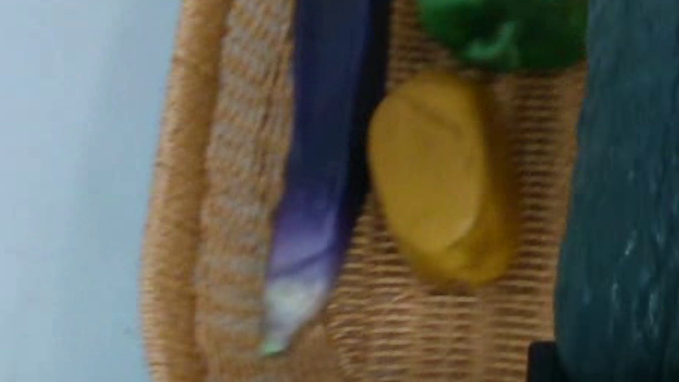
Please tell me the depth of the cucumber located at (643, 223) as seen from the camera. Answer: roughly 6.5 inches
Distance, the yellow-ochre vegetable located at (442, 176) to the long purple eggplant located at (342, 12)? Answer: roughly 3.8 inches
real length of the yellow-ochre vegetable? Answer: roughly 3.3 inches
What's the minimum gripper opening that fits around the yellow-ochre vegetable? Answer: roughly 2.1 inches
